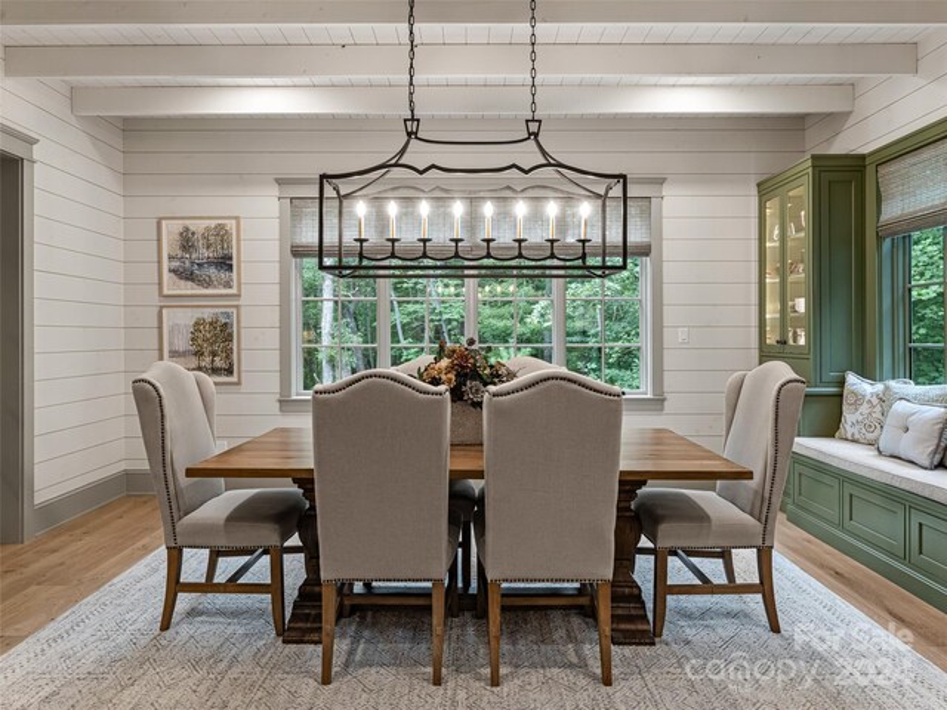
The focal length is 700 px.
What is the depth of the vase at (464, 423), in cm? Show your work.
Edge pixels: (464, 402), (464, 445)
Actual size ≈ 18.5 cm
Size in the image = 445 - 402 = 43 px
Distance = focal length · actual size / size in the image = 700 · 18.5 / 43 = 301.2 cm
